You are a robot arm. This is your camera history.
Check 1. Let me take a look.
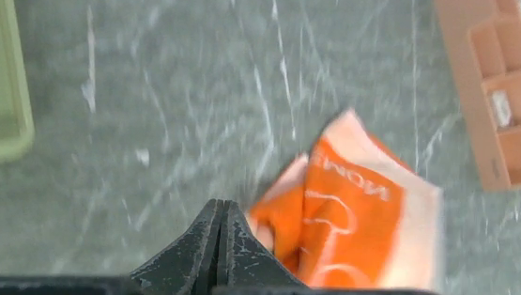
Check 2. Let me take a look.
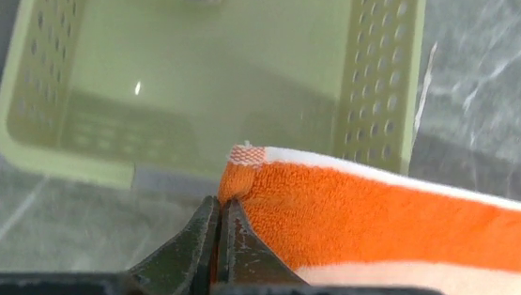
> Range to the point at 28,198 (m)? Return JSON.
{"result_m": 0.249}
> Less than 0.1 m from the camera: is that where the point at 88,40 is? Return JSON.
{"result": false}
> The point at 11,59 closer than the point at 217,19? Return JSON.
{"result": true}
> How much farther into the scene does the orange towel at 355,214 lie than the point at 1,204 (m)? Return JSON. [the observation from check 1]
{"result_m": 0.143}
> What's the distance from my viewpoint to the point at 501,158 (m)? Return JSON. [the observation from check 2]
{"result_m": 0.346}
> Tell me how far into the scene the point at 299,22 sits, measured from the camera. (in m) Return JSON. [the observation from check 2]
{"result_m": 0.306}
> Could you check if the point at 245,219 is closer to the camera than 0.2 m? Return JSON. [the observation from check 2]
{"result": true}
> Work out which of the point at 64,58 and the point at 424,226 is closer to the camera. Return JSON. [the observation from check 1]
{"result": "point at 64,58"}
